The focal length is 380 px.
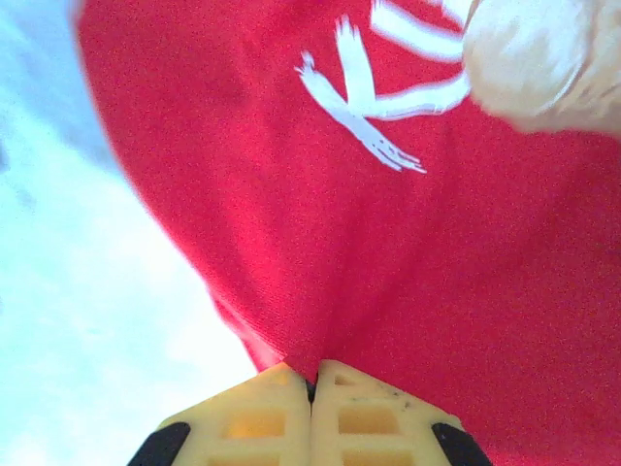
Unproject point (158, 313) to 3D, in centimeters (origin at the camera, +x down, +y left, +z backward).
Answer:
(3.8, 7.7, -19.1)

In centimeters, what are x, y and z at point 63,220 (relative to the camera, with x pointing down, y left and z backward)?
(-1.0, 14.4, -22.1)

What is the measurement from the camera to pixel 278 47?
0.524 ft

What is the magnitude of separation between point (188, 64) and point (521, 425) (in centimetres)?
19.9

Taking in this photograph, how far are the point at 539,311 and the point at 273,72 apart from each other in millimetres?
136

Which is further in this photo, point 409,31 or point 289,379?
point 409,31

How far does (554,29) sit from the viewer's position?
0.115 meters

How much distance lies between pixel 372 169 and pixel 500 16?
64mm

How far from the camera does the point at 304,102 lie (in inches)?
6.06

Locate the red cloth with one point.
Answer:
(312, 361)

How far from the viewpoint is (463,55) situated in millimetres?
132

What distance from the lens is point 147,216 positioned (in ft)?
0.639

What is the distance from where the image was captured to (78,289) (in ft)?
0.707

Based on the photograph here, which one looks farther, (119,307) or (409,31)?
(119,307)

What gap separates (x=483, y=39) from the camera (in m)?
0.128

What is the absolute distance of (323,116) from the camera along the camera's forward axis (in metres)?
0.151

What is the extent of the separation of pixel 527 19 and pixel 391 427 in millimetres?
126

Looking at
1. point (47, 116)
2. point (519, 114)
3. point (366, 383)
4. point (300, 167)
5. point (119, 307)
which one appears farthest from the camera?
point (47, 116)
